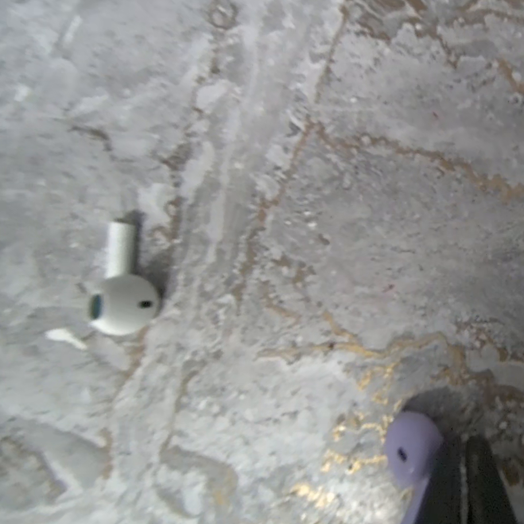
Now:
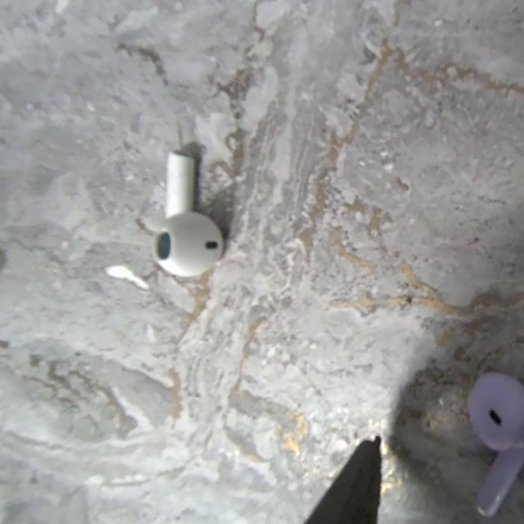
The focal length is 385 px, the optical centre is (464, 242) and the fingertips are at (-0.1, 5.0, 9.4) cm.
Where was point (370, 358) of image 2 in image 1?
[296, 405]
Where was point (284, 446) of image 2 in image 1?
[212, 500]
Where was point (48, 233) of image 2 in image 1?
out of view
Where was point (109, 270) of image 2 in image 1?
[49, 333]
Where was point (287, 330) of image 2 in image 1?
[217, 382]
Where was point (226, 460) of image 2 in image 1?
[154, 519]
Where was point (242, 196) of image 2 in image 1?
[178, 257]
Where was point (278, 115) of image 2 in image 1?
[213, 183]
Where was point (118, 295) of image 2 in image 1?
[56, 357]
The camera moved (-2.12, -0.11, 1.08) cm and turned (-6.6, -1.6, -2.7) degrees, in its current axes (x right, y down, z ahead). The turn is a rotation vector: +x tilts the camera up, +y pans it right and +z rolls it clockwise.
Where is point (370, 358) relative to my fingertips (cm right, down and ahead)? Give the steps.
In image 1: (296, 405)
Lens distortion: small
With the camera's turn undone = (296, 405) rotated by (6.6, 1.6, 2.7) degrees = (309, 346)
Disparity in x = 309 − 370 = -61 px
Pixels from centre = 309 − 464 = -155 px
Depth = (focal length × move right − pixels from centre × move ahead) / disparity = (385 × (-2.12) − (-155) × 1.08) / (-61) = (-816.2 − (-167.4)) / (-61) = -648.8 / (-61) = 10.6 cm
Right of the camera ≈ -2.6 cm
Down from the camera ≈ 3.0 cm
From the fingertips = (right, down, depth) − fingertips = (-2.6, 3.0, 10.6) − (-0.1, 5.0, 9.4) = (-2.5, -2.0, 1.2) cm
Would the fingertips close on that exact spot? no
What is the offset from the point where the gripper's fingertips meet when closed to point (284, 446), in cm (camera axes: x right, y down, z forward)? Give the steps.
In image 1: (212, 500)
Lens distortion: small
With the camera's turn undone = (212, 500) rotated by (6.6, 1.6, 2.7) degrees = (233, 426)
Disparity in x = 233 − 284 = -51 px
Pixels from centre = 233 − 464 = -231 px
Depth = (focal length × move right − pixels from centre × move ahead) / disparity = (385 × (-2.12) − (-231) × 1.08) / (-51) = (-816.2 − (-249.48)) / (-51) = -566.72 / (-51) = 11.1 cm
Right of the camera ≈ -5.2 cm
Down from the camera ≈ 5.5 cm
From the fingertips = (right, down, depth) − fingertips = (-5.2, 5.5, 11.1) − (-0.1, 5.0, 9.4) = (-5.1, 0.5, 1.7) cm
Would the fingertips close on that exact spot? no
